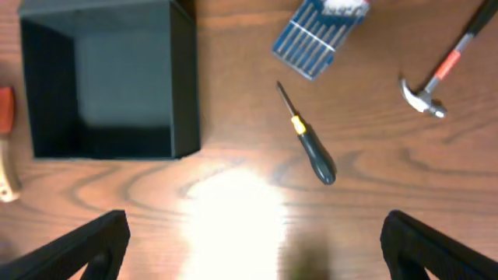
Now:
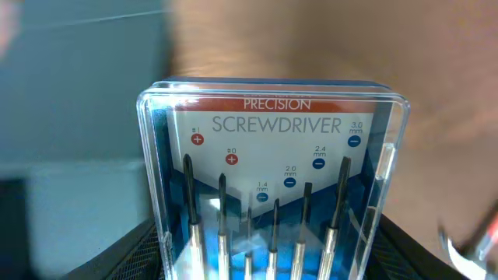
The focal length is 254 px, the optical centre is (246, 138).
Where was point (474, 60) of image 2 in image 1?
out of view
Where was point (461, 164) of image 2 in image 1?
[419, 21]
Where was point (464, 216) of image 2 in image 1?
[419, 64]
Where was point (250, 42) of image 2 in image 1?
out of view
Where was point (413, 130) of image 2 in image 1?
out of view
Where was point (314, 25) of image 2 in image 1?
out of view
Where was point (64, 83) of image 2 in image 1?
out of view
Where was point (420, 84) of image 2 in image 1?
out of view
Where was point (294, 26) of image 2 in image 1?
out of view
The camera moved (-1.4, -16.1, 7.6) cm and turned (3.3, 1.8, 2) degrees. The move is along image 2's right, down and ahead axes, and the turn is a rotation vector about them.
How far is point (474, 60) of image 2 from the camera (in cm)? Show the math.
Match in image 1: out of view, so can't triangulate
Depth ≈ 24.6 cm
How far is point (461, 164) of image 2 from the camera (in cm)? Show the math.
Match in image 1: (419, 21)
Lens distortion: small
Corrected for the turn = (419, 21) rotated by (-3.3, -1.8, -2) degrees = (400, 35)
Disparity in y = 35 − 164 = -129 px
Pixels from centre = 35 − 138 = -103 px
Depth = (focal length × move down − pixels from centre × move ahead) / disparity = (254 × (-16.1) − (-103) × 7.6) / (-129) = (-4089.4 − (-782.8)) / (-129) = -3306.6 / (-129) = 25.6 cm
